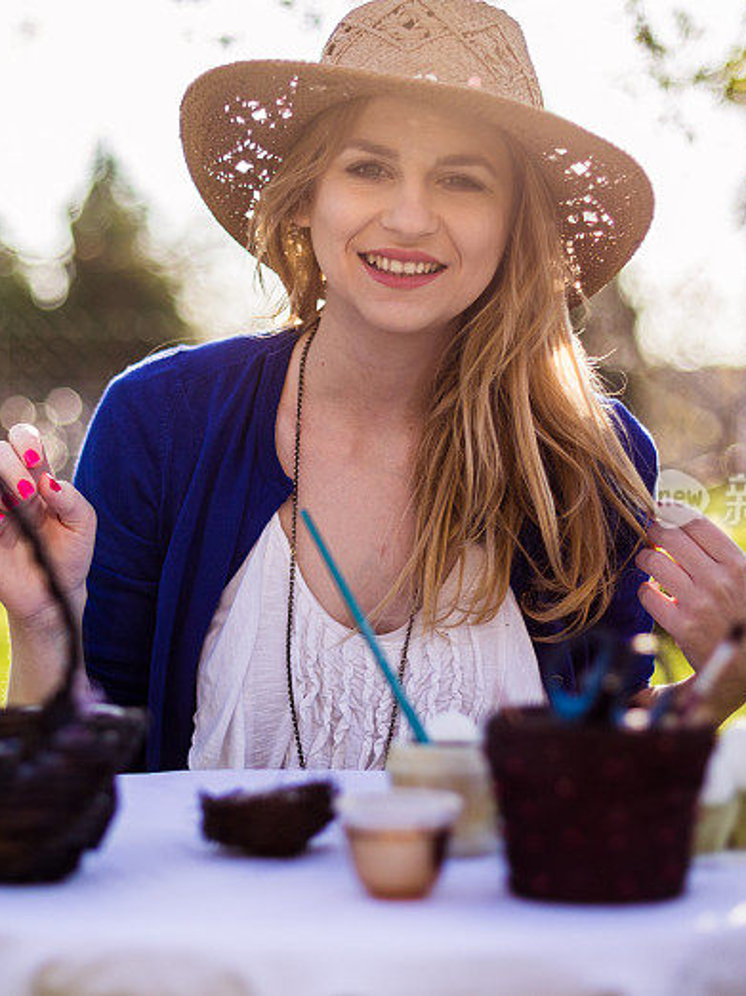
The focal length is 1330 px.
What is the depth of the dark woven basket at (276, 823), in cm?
133.5
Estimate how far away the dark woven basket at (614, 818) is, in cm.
111.0
